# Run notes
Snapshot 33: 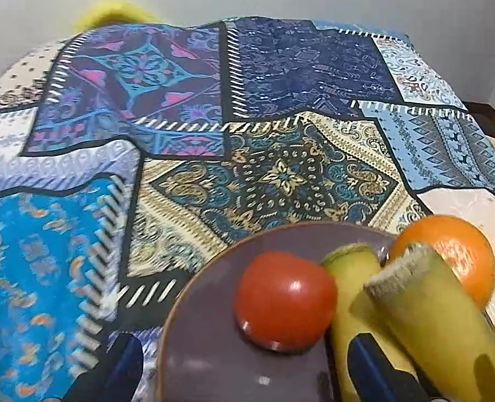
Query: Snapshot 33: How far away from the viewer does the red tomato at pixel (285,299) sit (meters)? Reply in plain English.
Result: About 0.145 m from the camera.
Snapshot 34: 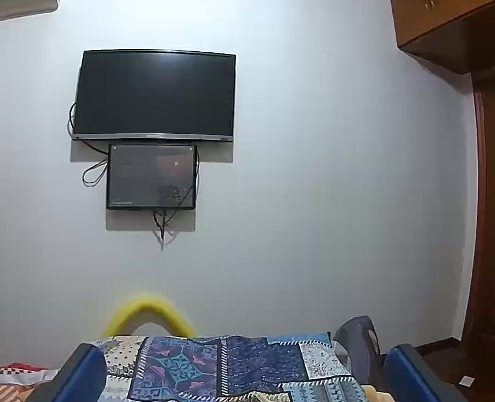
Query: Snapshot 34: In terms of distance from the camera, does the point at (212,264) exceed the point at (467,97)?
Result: nope
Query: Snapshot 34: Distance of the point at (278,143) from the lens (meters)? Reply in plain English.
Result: Somewhere near 1.669 m.
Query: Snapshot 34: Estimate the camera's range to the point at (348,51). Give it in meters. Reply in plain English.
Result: Depth: 1.793 m.
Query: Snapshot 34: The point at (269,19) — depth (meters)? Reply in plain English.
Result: The camera is 1.667 m from the point at (269,19).
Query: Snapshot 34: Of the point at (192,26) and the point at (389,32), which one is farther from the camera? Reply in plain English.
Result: The point at (389,32) is more distant.
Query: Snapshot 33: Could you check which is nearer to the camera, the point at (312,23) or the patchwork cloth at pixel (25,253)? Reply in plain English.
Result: The patchwork cloth at pixel (25,253) is closer.
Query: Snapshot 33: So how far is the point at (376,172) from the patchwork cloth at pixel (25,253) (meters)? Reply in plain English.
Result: I get 0.294 m.
